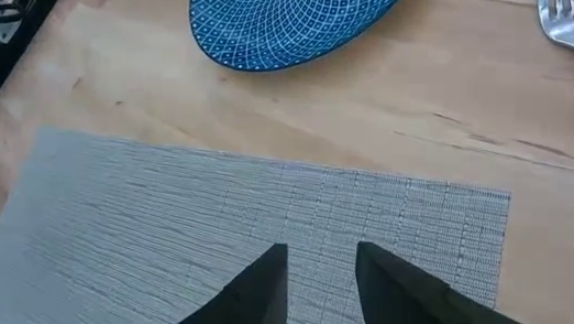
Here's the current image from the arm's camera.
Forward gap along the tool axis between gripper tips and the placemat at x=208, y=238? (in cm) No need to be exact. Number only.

15

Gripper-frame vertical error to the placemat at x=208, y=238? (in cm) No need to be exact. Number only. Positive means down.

7

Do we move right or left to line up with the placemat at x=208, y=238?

left

